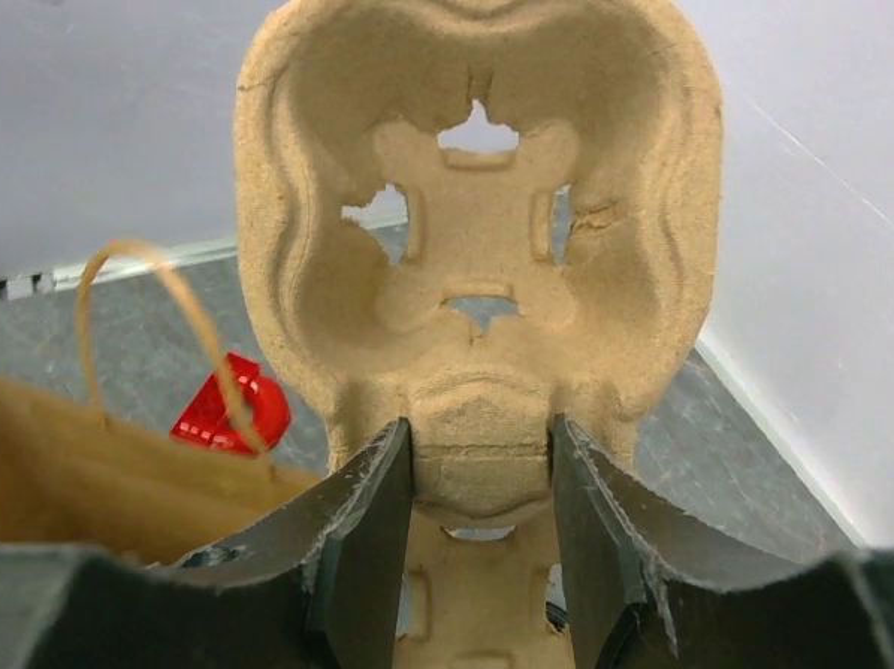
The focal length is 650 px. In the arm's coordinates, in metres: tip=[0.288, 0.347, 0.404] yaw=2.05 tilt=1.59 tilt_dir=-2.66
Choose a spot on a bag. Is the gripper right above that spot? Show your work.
Bag: pixel (9, 463)
Spot straight below the gripper: (481, 433)
Gap right in the picture: about -0.192 m
Gap up in the picture: about 0.076 m, after correcting for the viewing angle (in raw pixels, the point is below the landing spot)
Picture right, in the arm's axes = (cos(yaw), sin(yaw)) = (cos(2.05), sin(2.05)) = (-0.461, 0.887)
Picture up, in the arm's axes = (-sin(yaw), cos(yaw)) = (-0.887, -0.461)
Move = gap right * picture right + gap up * picture up = -0.192 * (-0.461, 0.887) + 0.076 * (-0.887, -0.461) = (0.021, -0.205) m
Target = tip + move = (0.288, 0.347) + (0.021, -0.205) = (0.309, 0.142) m
Length of the move = sqrt(0.021^2 + (-0.205)^2) = 0.206 m
Lined up (within 0.02 m)? 0.206 >= 0.02, so no
